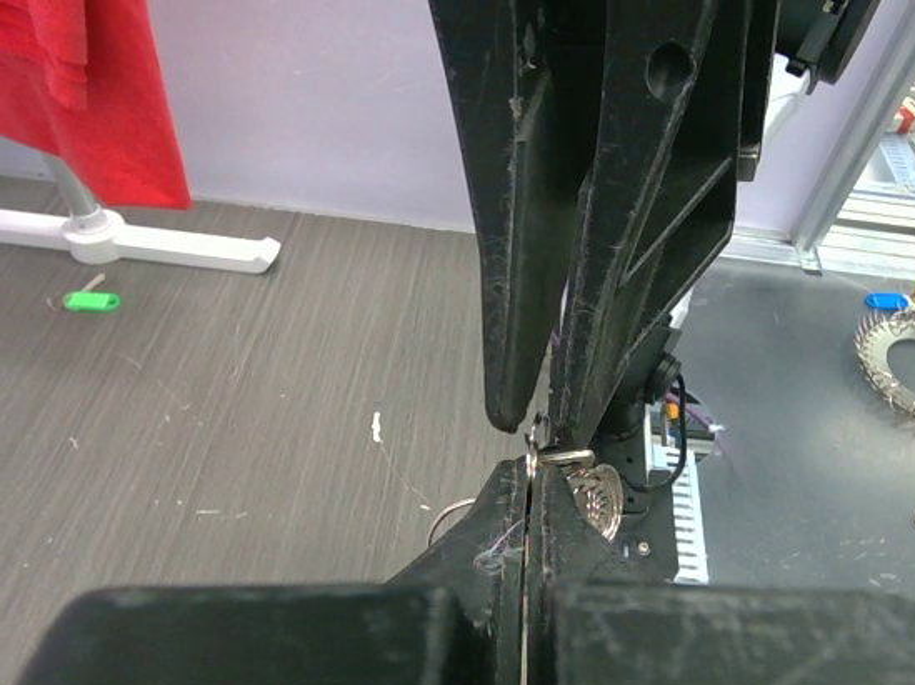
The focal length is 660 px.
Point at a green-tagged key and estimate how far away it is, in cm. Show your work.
Position in the image: (79, 300)
Opposite edges: (64, 302), (120, 302)
Span in pixels = 120 - 64 = 56 px
Actual span ≈ 5.1 cm
Depth = focal length * actual span / span in pixels = 660 * 5.1 / 56 = 60.1 cm
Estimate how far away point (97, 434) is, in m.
0.542
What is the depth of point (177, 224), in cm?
70.6
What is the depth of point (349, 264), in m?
0.697
